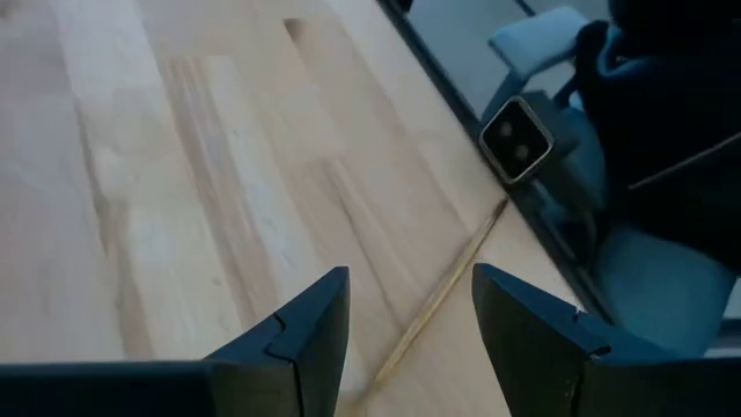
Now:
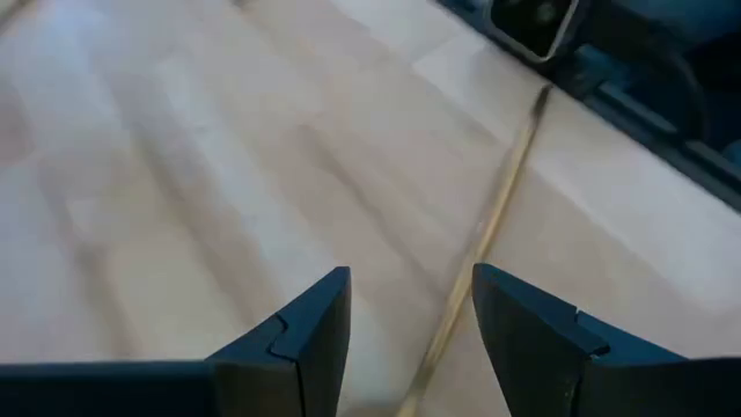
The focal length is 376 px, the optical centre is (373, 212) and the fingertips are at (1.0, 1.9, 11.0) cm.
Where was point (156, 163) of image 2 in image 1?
[191, 141]
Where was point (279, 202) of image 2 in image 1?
[291, 215]
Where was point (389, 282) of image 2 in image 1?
[367, 307]
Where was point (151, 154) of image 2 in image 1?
[187, 131]
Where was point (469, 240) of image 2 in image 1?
[430, 291]
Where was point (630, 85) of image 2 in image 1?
[559, 221]
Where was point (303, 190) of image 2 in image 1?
[313, 212]
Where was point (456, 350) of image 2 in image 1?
[404, 372]
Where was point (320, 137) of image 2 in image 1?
[335, 172]
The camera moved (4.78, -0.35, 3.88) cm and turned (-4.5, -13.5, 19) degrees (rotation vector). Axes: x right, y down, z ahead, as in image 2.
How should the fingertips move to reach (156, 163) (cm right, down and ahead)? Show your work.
Same point in image 1: (191, 141)
Lens distortion: small
With the camera's turn undone = (191, 141) rotated by (4.5, 13.5, -19) degrees = (272, 163)
Disparity in x = 272 − 156 = 116 px
Pixels from centre = 272 − 373 = -101 px
Depth = (focal length × move right − pixels from centre × move ahead) / disparity = (376 × 4.78 − (-101) × 3.88) / 116 = (1797.28 − (-391.88)) / 116 = 2189.16 / 116 = 18.9 cm
Right of the camera = (x − centre x) × depth / focal length = (156 − 373) × 18.9 / 376 = -10.9 cm
Down from the camera = (y − centre y) × depth / focal length = (163 − 212) × 18.9 / 376 = -2.5 cm
From the fingertips = (right, down, depth) − fingertips = (-10.9, -2.5, 18.9) − (1.0, 1.9, 11.0) = (-11.9, -4.4, 7.9) cm
Between the fingers? no
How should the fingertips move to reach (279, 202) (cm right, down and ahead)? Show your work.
Same point in image 1: (291, 215)
Lens distortion: small
With the camera's turn undone = (291, 215) rotated by (4.5, 13.5, -19) degrees = (380, 198)
Disparity in x = 380 − 279 = 101 px
Pixels from centre = 380 − 373 = 7 px
Depth = (focal length × move right − pixels from centre × move ahead) / disparity = (376 × 4.78 − 7 × 3.88) / 101 = (1797.28 − 27.16) / 101 = 1770.12 / 101 = 17.5 cm
Right of the camera = (x − centre x) × depth / focal length = (279 − 373) × 17.5 / 376 = -4.4 cm
Down from the camera = (y − centre y) × depth / focal length = (202 − 212) × 17.5 / 376 = -0.5 cm
From the fingertips = (right, down, depth) − fingertips = (-4.4, -0.5, 17.5) − (1.0, 1.9, 11.0) = (-5.4, -2.4, 6.5) cm
Between the fingers? no
